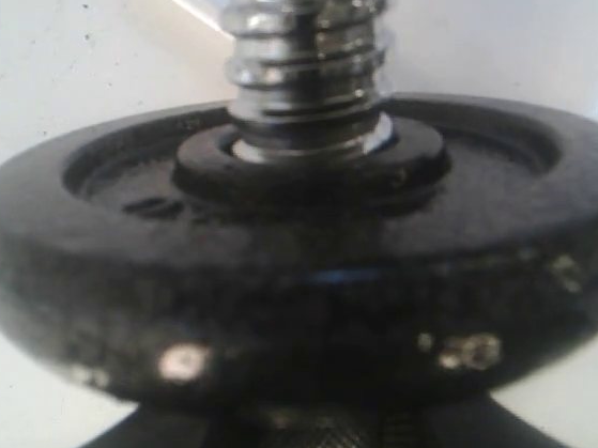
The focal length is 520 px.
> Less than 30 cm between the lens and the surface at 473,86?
Yes
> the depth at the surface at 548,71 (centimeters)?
It's about 19.4 cm away.
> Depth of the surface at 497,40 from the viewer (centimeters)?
About 19.0 cm from the camera.
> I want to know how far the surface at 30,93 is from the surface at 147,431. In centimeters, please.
Looks like 12.6 cm.
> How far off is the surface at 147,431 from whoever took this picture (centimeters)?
About 7.1 cm from the camera.
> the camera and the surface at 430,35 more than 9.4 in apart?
No
